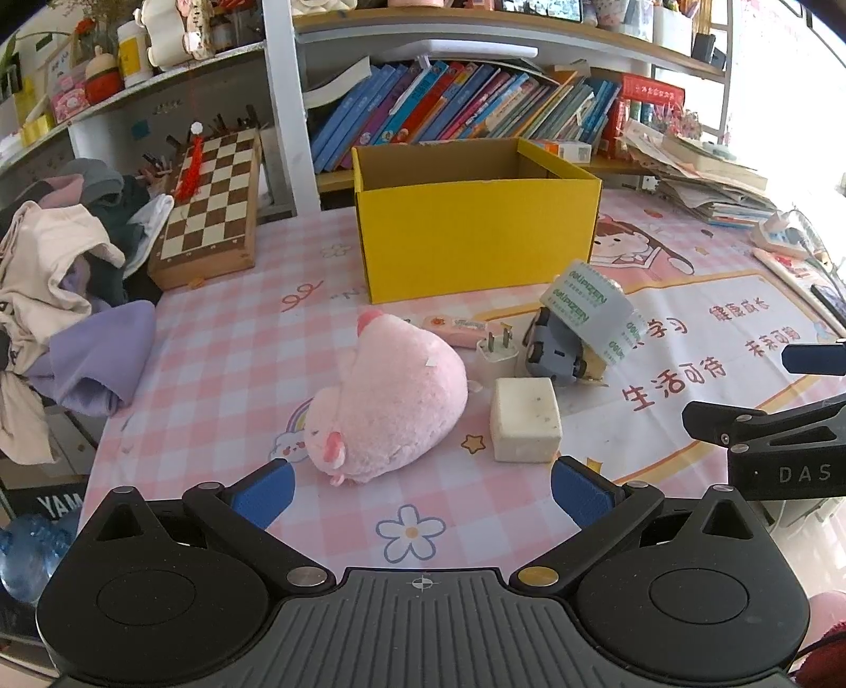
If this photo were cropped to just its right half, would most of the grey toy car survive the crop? Yes.
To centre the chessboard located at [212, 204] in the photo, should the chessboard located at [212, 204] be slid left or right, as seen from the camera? Right.
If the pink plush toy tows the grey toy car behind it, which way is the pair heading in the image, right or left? Left.
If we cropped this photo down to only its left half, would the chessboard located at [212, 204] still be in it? Yes.
